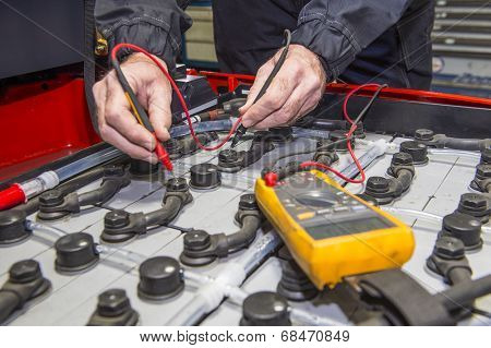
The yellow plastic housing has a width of 8 centimeters.
